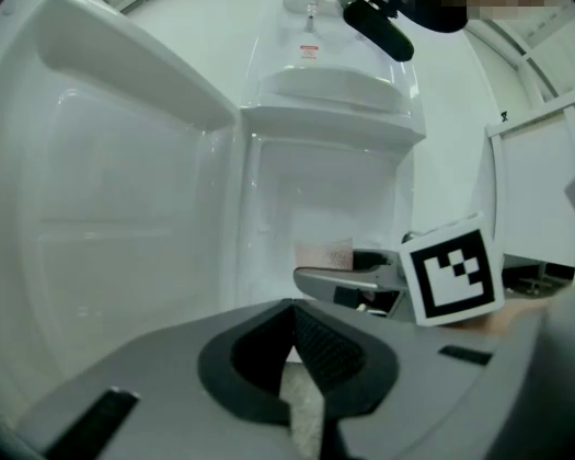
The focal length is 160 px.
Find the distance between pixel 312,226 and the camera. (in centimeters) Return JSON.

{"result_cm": 40.1}

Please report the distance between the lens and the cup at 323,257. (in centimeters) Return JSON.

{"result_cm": 19.1}

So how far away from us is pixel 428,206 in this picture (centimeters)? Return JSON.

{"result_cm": 35.9}

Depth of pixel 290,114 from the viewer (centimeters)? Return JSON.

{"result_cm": 20.6}

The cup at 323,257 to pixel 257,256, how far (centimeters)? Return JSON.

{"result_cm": 13.5}

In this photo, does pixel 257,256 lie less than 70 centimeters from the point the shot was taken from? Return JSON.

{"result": true}

